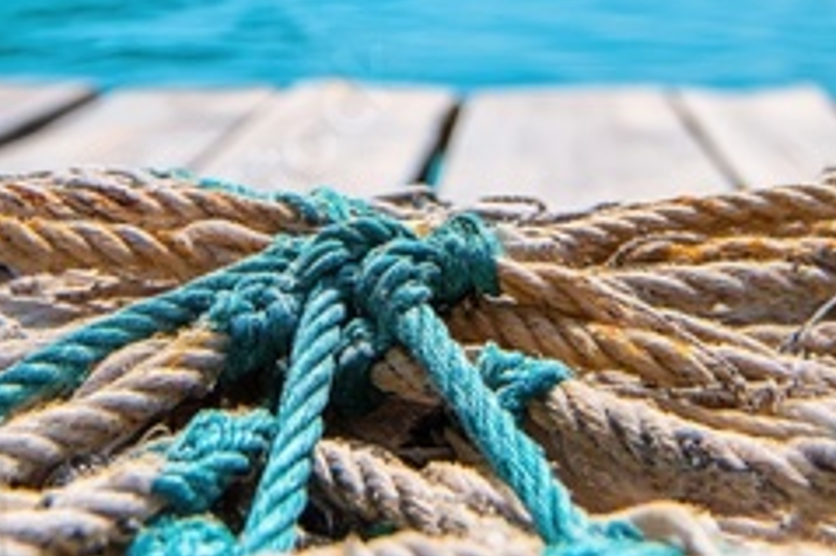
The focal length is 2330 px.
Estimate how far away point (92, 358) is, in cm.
101.5
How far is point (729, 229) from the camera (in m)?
1.14
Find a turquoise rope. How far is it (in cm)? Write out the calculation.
Location: (491, 428)
Edge pixels: (404, 312), (575, 536)
Apparent size = √((575 − 404)² + (536 − 312)²) = 282 px
Real size ≈ 11.5 cm
Depth = focal length × real size ÷ apparent size = 2330 × 11.5 ÷ 282 = 95.0 cm
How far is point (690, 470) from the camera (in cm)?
96.4
